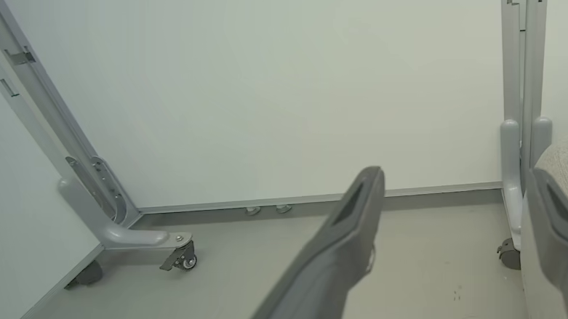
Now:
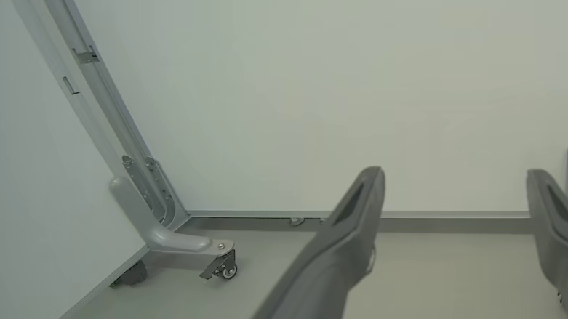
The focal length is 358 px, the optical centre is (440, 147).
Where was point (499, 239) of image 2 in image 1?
[446, 211]
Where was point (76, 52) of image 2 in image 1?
[8, 53]
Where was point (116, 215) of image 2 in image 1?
[67, 216]
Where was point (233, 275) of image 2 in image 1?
[193, 265]
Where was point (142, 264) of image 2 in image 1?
[96, 264]
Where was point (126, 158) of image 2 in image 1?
[70, 159]
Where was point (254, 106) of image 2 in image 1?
[203, 100]
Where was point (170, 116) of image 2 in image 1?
[115, 114]
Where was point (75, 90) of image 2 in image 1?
[14, 92]
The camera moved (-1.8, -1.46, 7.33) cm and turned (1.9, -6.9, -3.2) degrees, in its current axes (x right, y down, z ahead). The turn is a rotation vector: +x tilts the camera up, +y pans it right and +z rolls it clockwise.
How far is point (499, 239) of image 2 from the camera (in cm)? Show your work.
In image 1: (446, 211)
Lens distortion: small
With the camera's turn undone = (446, 211) rotated by (-1.9, 6.9, 3.2) degrees = (486, 225)
Shift in y = 225 - 239 = -14 px
Pixels from centre = 225 - 147 = 78 px
Depth = (focal length * move down - pixels from centre * move ahead) / shift = (358 * (-1.46) - 78 * 7.33) / (-14) = (-522.68 - 571.74) / (-14) = -1094.42 / (-14) = 78.2 cm
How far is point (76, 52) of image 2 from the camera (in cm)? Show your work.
In image 1: (8, 53)
Lens distortion: too large to triangulate
Depth by eye: about 70.0 cm
